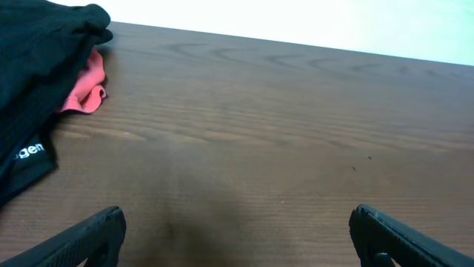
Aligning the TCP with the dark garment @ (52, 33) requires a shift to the left.
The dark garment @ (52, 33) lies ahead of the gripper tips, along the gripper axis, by 21.3 cm.
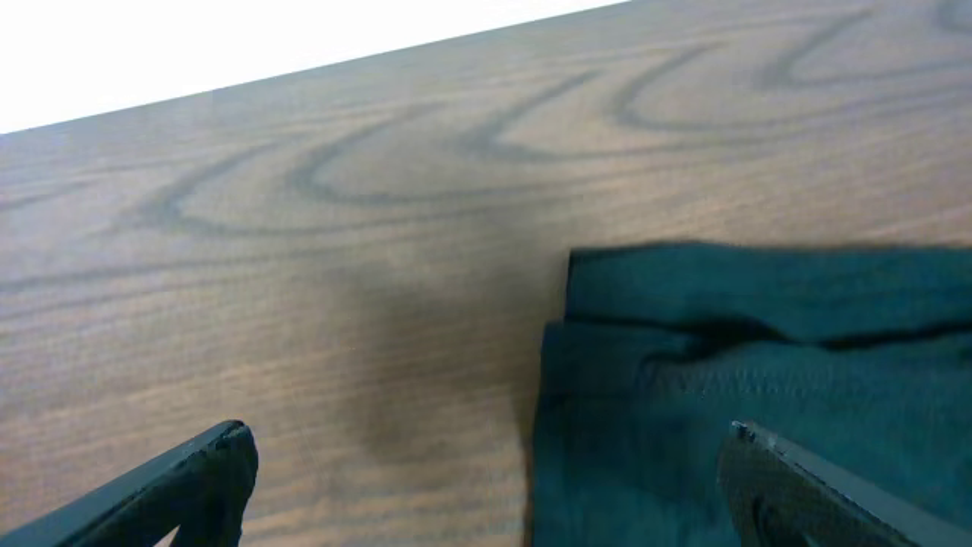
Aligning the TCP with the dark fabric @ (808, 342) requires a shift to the right.
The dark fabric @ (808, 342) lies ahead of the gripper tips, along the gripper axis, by 12.7 cm.
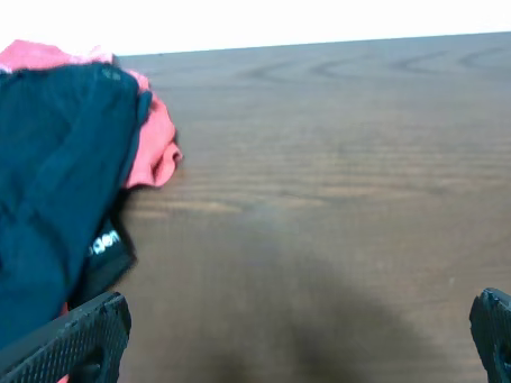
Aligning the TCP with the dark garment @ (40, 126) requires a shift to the left.
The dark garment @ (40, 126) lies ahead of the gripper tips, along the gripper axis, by 21.9 cm.
